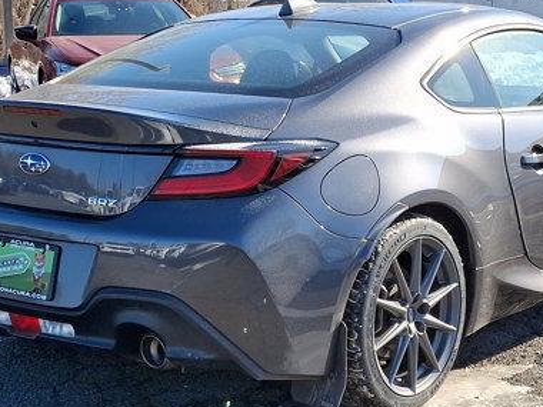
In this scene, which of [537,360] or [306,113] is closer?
[306,113]

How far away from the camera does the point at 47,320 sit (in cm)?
387

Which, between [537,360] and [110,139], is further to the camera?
[537,360]

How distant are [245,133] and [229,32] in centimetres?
115

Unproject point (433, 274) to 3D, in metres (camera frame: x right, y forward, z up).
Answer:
(0.60, 4.17, -0.26)

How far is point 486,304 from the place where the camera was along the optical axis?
4480 mm

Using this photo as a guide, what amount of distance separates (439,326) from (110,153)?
139 centimetres

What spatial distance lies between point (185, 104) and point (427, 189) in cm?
91

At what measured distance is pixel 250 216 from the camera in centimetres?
362

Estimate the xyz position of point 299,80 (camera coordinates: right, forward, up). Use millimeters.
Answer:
(103, 4185, 451)

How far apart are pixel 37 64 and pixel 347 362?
29.1 ft

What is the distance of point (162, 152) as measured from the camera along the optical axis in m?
3.73

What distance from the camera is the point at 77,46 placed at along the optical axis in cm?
1142

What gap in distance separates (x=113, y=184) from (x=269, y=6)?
186 cm

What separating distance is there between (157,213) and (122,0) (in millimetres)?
9687

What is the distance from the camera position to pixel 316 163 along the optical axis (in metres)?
3.78

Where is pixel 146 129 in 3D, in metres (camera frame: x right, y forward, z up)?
(-0.41, 3.73, 0.24)

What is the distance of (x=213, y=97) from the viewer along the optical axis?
4.03m

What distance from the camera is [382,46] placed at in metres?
4.41

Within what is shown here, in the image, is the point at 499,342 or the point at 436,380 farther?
the point at 499,342

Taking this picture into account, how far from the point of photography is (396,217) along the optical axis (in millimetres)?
3945
